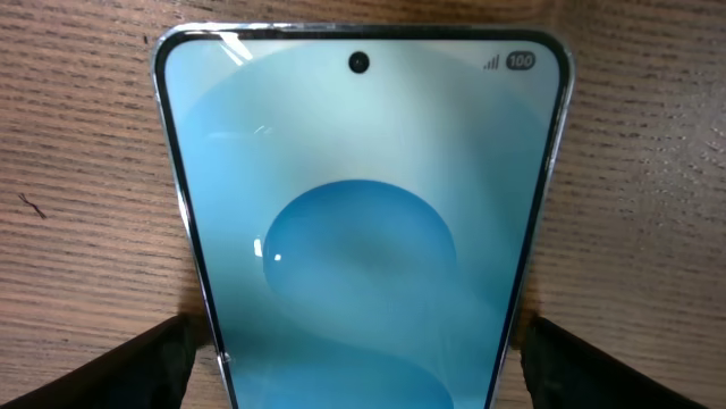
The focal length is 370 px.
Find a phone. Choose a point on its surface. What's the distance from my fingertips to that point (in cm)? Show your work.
Where the fingertips would meet: at (360, 336), depth ~ 9.5 cm
Phone: at (364, 135), depth ~ 7.2 cm
Forward = object depth - fingertip depth = 7.2 - 9.5 = -2.3 cm
Right of the fingertips ~ 0.1 cm
Down from the fingertips ~ -4.7 cm
Distance = sqrt(forward**2 + right**2 + down**2) = sqrt((-2.3)**2 + 0.1**2 + (-4.7)**2) = 5.2 cm
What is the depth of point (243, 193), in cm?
7.7
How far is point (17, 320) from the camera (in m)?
0.10
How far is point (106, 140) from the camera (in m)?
0.07
